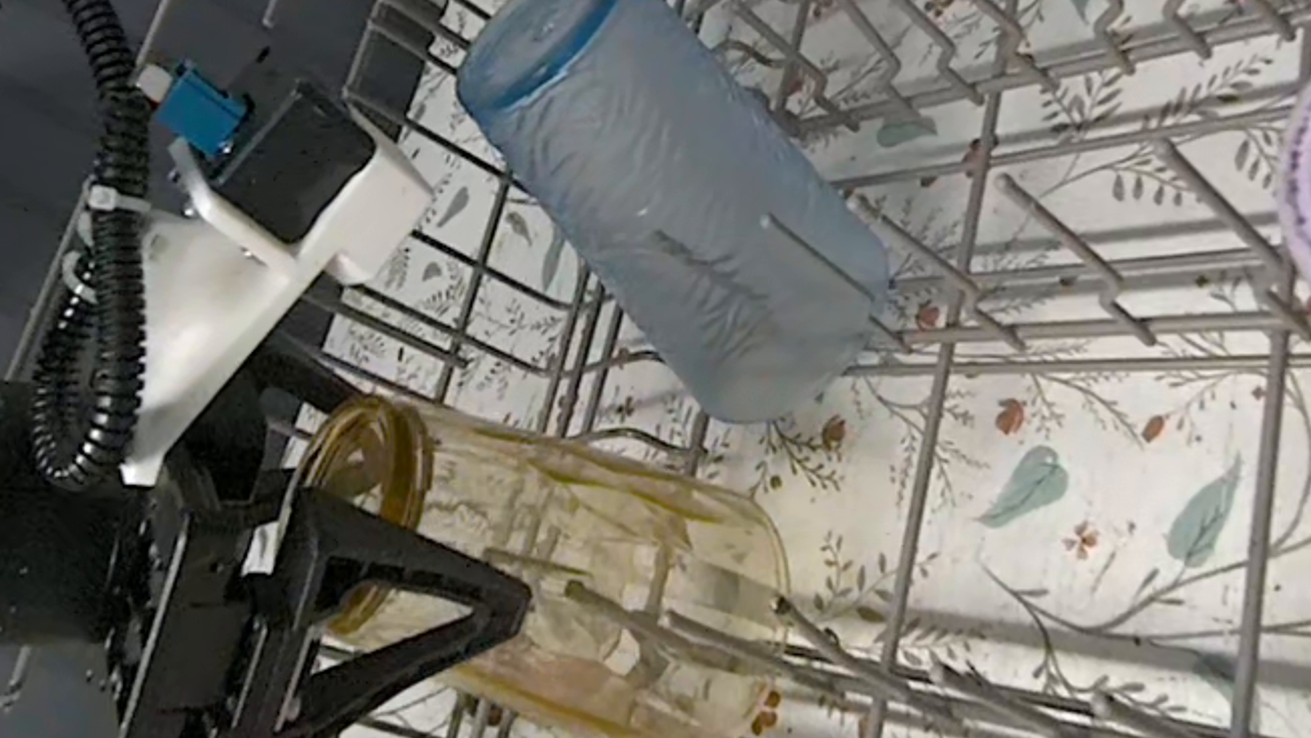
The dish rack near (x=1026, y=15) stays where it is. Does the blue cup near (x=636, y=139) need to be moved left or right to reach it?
right
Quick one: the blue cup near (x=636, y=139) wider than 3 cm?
yes
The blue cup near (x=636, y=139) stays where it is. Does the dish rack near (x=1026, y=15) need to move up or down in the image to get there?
down
